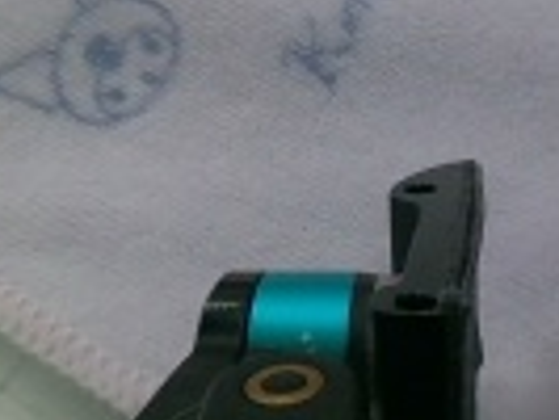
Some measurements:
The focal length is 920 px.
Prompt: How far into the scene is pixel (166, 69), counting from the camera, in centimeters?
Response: 14.2 centimeters

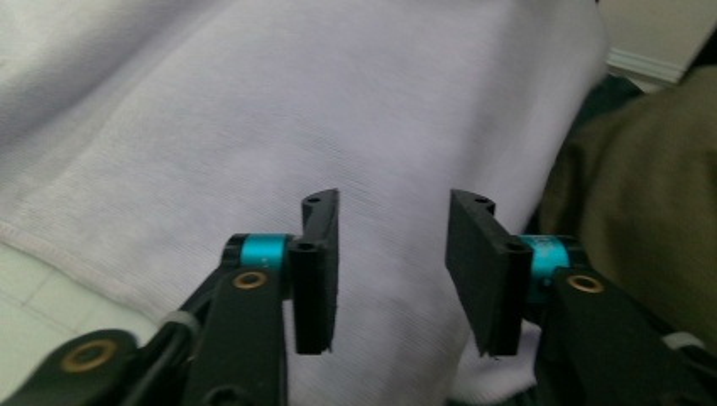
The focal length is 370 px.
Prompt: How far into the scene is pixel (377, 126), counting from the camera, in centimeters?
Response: 17.1 centimeters

